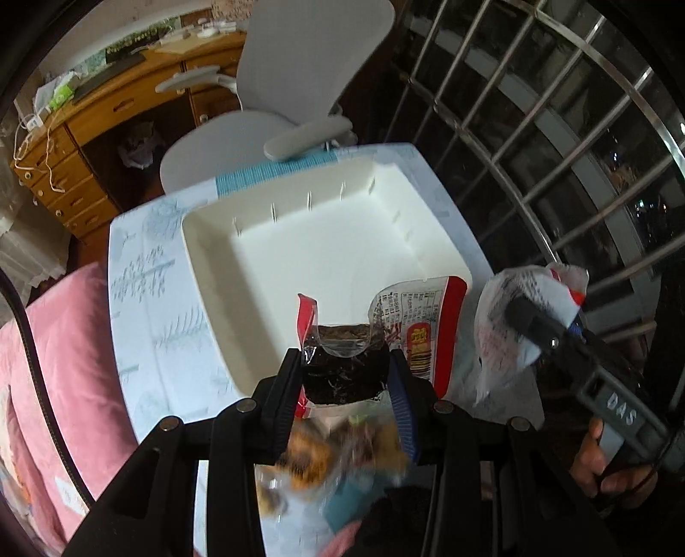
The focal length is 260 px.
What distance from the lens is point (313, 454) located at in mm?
248

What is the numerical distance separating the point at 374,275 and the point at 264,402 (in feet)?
1.088

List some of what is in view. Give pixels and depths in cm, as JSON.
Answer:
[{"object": "pale blue patterned cloth", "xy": [141, 300], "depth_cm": 32.1}, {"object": "light grey office chair", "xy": [300, 77], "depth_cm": 53.4}, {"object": "dark filling", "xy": [345, 373], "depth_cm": 11.4}]

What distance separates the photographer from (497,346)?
0.141 m

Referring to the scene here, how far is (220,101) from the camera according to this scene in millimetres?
734

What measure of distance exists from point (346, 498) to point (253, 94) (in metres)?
1.034

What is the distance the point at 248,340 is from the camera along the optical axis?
1.085ft

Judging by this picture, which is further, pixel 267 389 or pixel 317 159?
pixel 317 159

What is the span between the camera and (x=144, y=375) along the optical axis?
0.288m

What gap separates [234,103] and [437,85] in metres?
0.735

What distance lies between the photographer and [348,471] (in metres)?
0.297

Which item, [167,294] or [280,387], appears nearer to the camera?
[280,387]

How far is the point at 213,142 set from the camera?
669mm

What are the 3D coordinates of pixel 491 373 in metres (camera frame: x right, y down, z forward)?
(0.093, 0.052, 0.140)

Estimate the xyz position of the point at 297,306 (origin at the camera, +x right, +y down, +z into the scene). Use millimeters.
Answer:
(-60, 22, 361)

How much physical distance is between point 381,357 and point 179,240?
0.388 m

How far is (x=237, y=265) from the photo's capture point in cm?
36.3

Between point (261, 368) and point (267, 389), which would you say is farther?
point (261, 368)
